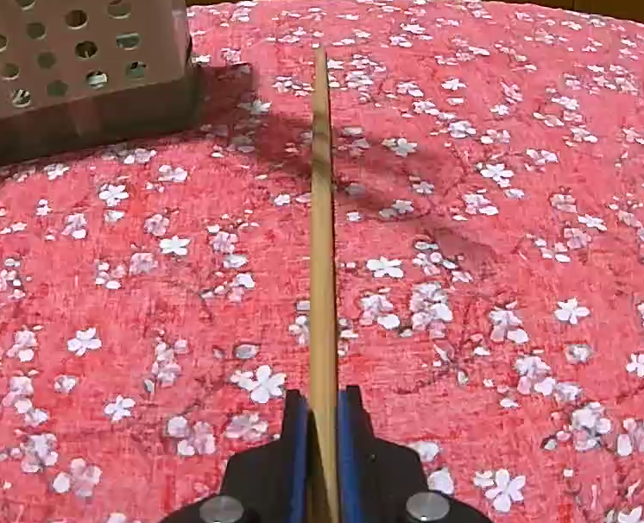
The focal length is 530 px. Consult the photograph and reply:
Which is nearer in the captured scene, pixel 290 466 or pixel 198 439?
pixel 290 466

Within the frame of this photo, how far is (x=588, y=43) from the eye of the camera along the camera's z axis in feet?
0.898

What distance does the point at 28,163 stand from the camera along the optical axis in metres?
0.212

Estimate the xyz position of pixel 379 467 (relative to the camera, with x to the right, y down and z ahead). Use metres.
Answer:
(0.010, 0.037, 0.091)

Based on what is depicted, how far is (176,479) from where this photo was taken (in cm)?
11.9

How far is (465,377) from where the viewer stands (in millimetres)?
134

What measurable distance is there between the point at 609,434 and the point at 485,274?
0.203 feet

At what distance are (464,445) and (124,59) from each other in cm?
18.3

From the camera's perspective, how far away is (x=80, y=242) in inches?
6.87

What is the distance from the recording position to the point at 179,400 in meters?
0.133

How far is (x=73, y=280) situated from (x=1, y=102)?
3.87 inches

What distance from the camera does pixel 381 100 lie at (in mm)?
225

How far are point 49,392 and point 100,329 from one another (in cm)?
2.5

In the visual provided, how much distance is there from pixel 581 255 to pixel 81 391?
0.525 feet

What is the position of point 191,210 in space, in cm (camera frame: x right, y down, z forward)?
(-4.6, -1.8, 18.2)

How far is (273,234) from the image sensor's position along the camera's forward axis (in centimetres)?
17.2

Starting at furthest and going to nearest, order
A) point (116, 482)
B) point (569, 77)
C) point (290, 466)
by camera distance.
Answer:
point (569, 77) > point (116, 482) > point (290, 466)

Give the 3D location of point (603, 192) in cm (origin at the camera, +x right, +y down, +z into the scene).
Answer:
(10.8, -2.7, 18.3)

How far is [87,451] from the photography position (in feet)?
0.403

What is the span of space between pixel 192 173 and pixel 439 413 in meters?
0.127

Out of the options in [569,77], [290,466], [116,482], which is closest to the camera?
[290,466]

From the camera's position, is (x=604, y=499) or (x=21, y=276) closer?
(x=604, y=499)
